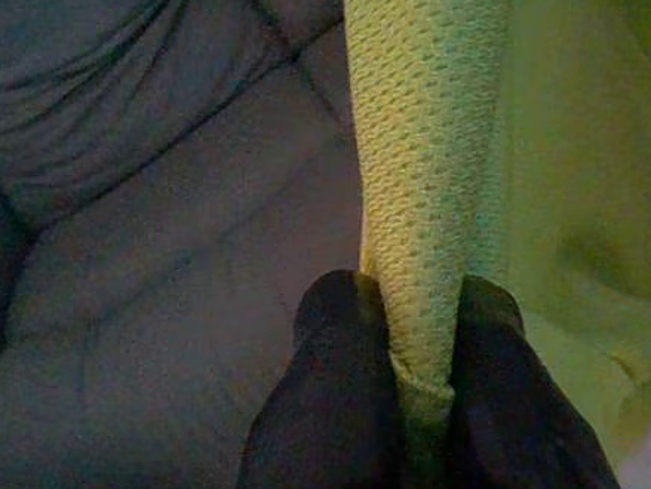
From where the picture was taken, pixel column 300, row 363 is about 2.5 inches away.
From the lens, pixel column 451, row 274 is about 2.5 inches away.
Pixel column 436, row 255 and pixel column 46, row 169 differ in depth, and the closer of them is pixel column 436, row 255.
Relative to the camera, pixel column 171, row 313 sits at a depth of 24.7 inches.
The straight-line distance between pixel column 291, row 18 and pixel column 399, row 62 is 36.8 inches.
